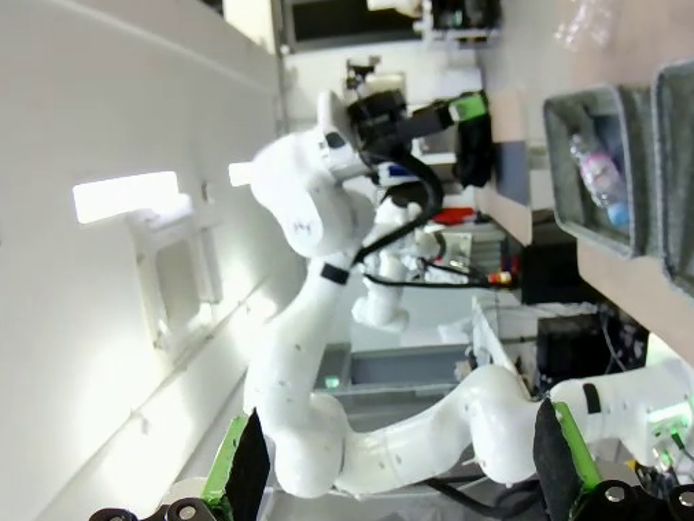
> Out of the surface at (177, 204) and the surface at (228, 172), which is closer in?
The surface at (177, 204).
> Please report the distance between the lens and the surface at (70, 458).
1.76 m.
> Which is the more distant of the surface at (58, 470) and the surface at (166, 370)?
The surface at (166, 370).
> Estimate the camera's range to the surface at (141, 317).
2.46 m.
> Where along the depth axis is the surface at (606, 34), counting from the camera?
0.64 m.
